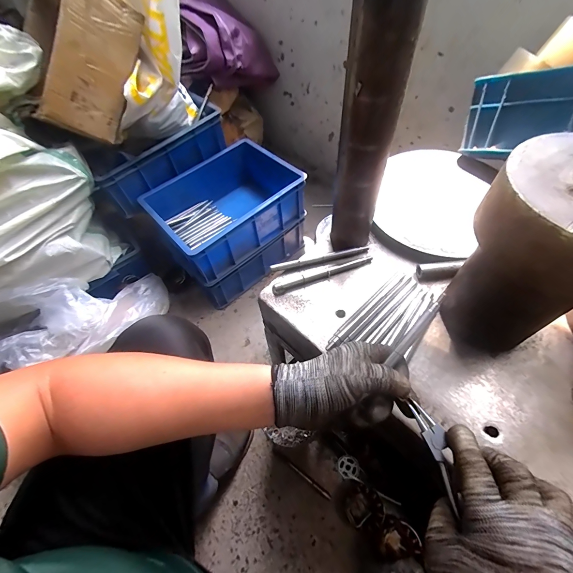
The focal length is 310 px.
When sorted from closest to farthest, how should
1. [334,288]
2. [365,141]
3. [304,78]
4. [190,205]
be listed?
[365,141]
[334,288]
[190,205]
[304,78]

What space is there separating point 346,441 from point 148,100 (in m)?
0.92

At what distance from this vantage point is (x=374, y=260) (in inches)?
19.53

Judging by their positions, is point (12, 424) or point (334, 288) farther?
point (334, 288)

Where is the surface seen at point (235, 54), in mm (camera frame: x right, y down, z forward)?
(-151, -688, 918)

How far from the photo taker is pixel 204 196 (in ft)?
3.21

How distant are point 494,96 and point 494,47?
1.087 feet

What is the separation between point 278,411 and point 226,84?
1.06m

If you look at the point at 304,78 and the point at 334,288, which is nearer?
the point at 334,288

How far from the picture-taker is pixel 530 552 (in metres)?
0.20

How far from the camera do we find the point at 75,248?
2.603 ft

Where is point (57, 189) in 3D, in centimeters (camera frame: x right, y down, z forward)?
(-52.5, -22.1, 70.5)

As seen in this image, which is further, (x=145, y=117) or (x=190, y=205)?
(x=190, y=205)

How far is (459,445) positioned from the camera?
0.857 feet

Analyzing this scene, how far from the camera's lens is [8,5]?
127.4 centimetres

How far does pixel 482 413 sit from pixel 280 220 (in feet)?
2.27

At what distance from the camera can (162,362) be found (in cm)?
33.4

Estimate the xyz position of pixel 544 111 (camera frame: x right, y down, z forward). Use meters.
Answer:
(0.394, -0.267, 0.473)

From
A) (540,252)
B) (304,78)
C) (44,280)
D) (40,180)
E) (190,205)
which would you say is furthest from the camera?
(304,78)

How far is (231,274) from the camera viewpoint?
2.902 feet

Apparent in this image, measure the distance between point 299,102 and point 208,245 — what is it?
74.6 cm

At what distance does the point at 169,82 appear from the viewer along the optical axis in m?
0.76

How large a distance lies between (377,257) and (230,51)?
815mm
